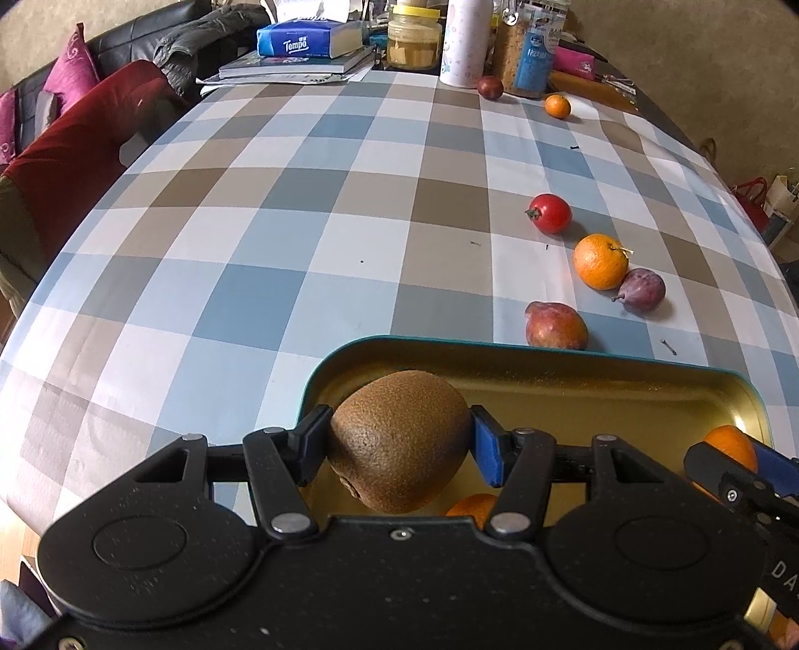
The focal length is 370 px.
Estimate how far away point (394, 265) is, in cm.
25.4
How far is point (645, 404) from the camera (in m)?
0.200
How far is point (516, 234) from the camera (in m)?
0.281
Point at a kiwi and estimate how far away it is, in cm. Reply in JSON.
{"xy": [400, 440], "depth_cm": 11.9}
